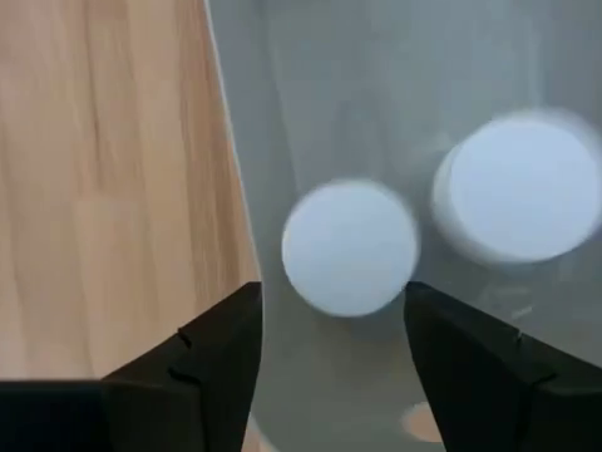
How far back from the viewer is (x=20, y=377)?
0.230 meters

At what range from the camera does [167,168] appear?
0.654 feet

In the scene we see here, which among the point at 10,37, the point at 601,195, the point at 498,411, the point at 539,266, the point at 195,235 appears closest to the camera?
the point at 498,411

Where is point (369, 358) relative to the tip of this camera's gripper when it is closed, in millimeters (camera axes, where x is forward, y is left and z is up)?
(64, -21, -37)

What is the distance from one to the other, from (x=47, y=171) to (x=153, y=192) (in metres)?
0.068

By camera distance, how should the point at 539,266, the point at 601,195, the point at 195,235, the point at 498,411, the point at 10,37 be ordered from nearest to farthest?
the point at 498,411, the point at 601,195, the point at 539,266, the point at 195,235, the point at 10,37

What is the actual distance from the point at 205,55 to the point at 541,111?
14.7 cm

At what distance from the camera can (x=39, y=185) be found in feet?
0.720

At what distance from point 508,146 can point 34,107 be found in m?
0.235

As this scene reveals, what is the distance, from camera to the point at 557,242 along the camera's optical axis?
0.094m

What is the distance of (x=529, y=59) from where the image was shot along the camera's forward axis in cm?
15.8

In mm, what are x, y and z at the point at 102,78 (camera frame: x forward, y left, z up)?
(206, 103, 76)

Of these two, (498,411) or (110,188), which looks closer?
(498,411)

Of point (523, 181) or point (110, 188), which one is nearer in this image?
point (523, 181)

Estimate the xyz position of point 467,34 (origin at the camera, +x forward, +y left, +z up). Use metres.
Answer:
(0.163, -0.066, 0.077)

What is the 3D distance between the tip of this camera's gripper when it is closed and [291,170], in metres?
0.087

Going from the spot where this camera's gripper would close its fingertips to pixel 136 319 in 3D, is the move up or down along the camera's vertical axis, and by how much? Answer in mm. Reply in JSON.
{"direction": "down", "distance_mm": 30}

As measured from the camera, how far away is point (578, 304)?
157 mm

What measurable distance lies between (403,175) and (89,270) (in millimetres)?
168

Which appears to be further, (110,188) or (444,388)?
(110,188)

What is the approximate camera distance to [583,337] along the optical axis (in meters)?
0.158

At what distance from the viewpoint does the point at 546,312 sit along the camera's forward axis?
0.526 ft

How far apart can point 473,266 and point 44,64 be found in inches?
9.38

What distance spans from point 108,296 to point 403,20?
195 millimetres

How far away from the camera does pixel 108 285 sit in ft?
0.695

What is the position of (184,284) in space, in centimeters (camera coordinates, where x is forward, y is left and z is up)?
(20.0, 5.8, -2.9)

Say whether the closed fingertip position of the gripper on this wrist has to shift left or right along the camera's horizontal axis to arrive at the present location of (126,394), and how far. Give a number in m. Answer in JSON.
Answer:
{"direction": "left", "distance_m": 0.025}
